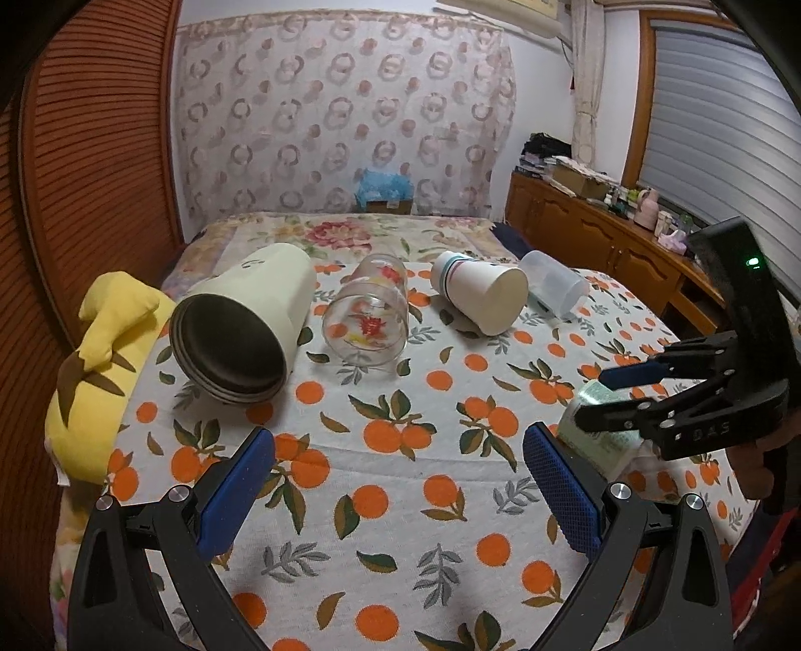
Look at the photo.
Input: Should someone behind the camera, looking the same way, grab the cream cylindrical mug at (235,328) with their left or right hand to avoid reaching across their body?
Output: left
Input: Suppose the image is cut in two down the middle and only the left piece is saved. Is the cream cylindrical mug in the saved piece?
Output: yes
